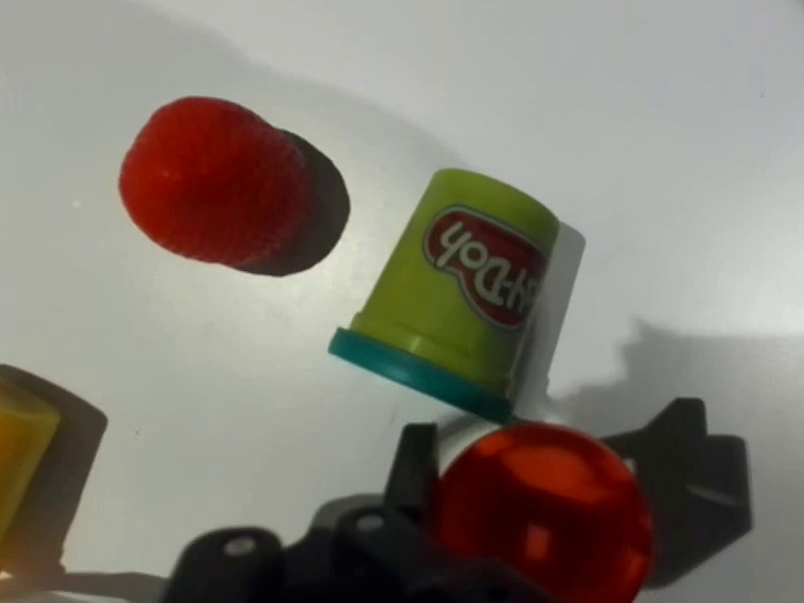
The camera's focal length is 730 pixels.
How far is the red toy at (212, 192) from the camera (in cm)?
18.7
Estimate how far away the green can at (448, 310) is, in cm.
18.0
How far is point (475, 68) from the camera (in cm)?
21.4
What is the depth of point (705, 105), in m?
0.212
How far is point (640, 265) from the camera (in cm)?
21.6
